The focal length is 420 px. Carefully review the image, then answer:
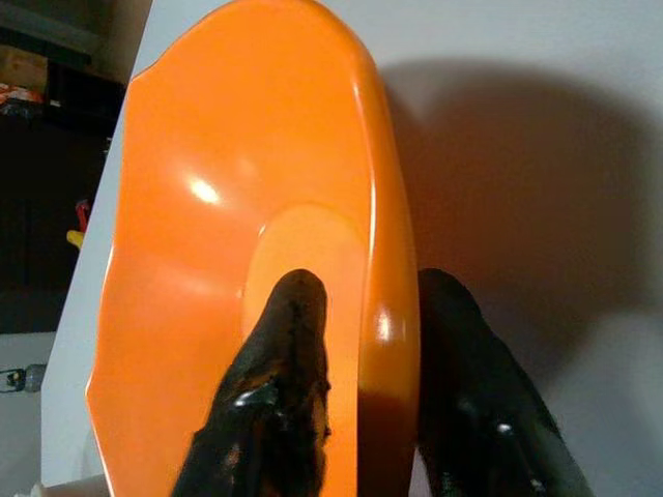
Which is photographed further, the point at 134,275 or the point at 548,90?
the point at 134,275

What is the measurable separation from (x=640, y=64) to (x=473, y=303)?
0.07 meters

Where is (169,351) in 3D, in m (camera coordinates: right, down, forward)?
(-0.080, 0.053, 0.207)

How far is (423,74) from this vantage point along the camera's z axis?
0.446 ft

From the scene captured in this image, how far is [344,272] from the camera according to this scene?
0.15 metres

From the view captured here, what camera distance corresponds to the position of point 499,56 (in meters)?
0.12

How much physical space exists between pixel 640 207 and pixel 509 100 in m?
0.04

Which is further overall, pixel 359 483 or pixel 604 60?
pixel 604 60

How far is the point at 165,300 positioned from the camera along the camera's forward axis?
0.21 m

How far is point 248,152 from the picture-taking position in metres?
0.17

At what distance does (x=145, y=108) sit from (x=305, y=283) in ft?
0.44

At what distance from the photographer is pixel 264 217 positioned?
19.1 centimetres

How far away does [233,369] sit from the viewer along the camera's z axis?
0.221 feet

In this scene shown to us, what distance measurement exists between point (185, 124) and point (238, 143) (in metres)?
0.03

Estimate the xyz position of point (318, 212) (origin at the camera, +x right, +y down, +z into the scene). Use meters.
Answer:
(-0.005, -0.012, 0.164)

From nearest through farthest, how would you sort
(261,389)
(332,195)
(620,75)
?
(261,389), (620,75), (332,195)

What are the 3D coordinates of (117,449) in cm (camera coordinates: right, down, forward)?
(-9.8, 9.4, 19.0)

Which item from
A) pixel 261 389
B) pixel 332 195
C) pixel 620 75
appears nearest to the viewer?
pixel 261 389

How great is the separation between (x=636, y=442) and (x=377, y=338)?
67 mm

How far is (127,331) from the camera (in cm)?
20.5

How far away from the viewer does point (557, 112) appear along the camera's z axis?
4.02 inches

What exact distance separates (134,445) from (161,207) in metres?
0.11

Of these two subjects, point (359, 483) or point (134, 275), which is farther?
point (134, 275)
